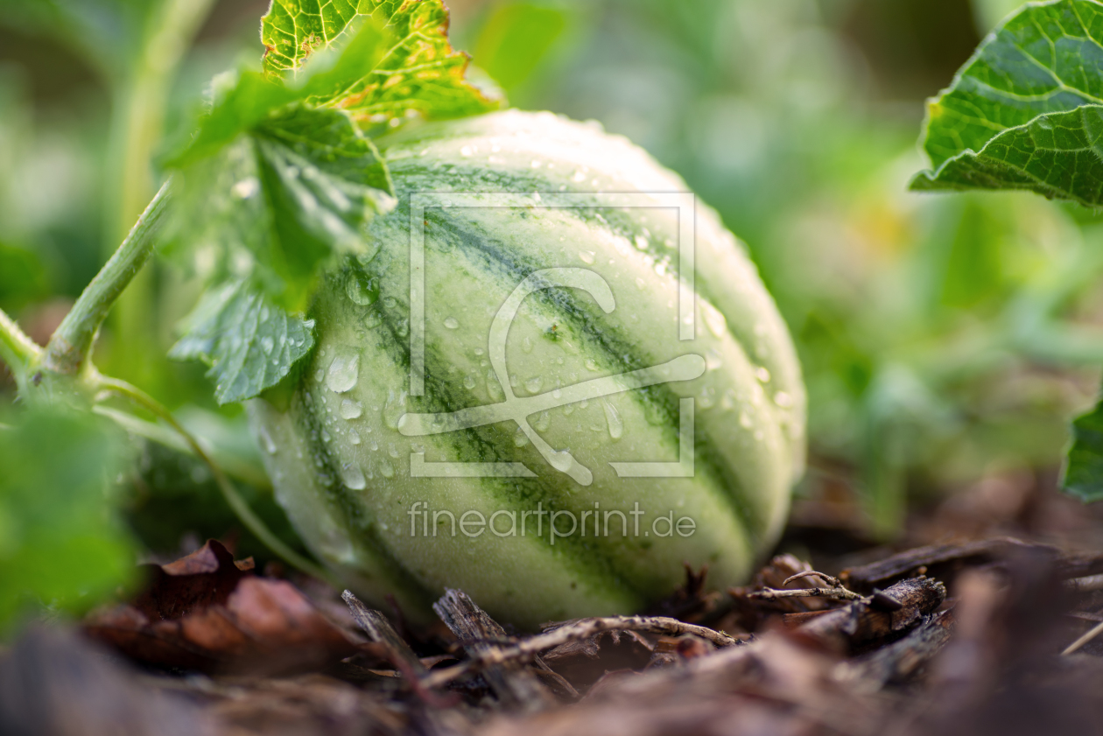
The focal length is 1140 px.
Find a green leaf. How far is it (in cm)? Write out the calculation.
Location: (284, 203)
Opposite edges: (198, 256), (374, 146)
Size in pixels = √((374 - 198)² + (256 - 146)²) = 208 px
Actual size ≈ 4.7 cm
Depth = focal length × actual size / size in pixels = 1140 × 4.7 / 208 = 25.8 cm
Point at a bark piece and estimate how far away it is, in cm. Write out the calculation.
Location: (877, 614)
Opposite edges: (802, 634), (945, 589)
Size in pixels = √((945 - 802)² + (634 - 589)²) = 150 px
Actual size ≈ 3.6 cm
Depth = focal length × actual size / size in pixels = 1140 × 3.6 / 150 = 27.4 cm
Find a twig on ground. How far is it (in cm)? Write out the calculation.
Location: (573, 635)
Opposite edges: (421, 680), (741, 642)
Size in pixels = √((741 - 421)² + (680 - 642)²) = 322 px
Actual size ≈ 7.3 cm
Depth = focal length × actual size / size in pixels = 1140 × 7.3 / 322 = 25.8 cm
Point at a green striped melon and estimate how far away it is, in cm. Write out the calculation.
Location: (542, 362)
Opposite edges: (255, 424), (793, 353)
Size in pixels = √((793 - 255)² + (424 - 353)²) = 543 px
Actual size ≈ 14.0 cm
Depth = focal length × actual size / size in pixels = 1140 × 14.0 / 543 = 29.4 cm
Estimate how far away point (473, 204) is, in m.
0.29
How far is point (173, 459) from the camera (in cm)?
34.9
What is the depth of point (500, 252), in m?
0.28
